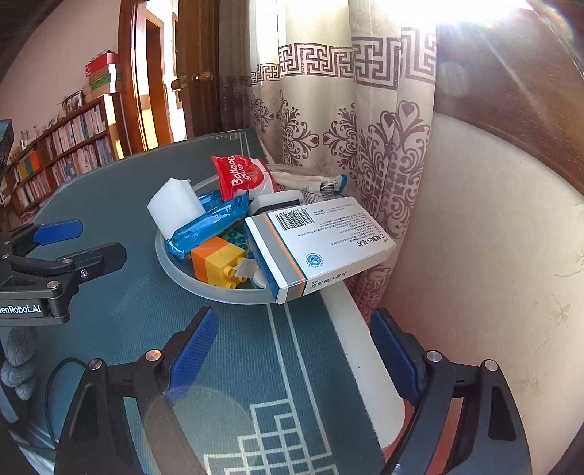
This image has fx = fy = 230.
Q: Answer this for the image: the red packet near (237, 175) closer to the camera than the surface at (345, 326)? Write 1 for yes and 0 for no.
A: 0
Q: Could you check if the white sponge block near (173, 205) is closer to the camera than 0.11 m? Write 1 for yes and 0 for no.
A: 0
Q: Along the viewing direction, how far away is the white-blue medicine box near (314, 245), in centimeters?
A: 15 cm.
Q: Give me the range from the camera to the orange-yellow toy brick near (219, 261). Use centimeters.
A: 17 cm.
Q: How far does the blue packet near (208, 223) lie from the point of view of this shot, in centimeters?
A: 19 cm.
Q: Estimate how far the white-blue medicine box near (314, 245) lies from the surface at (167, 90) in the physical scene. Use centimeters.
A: 302 cm.
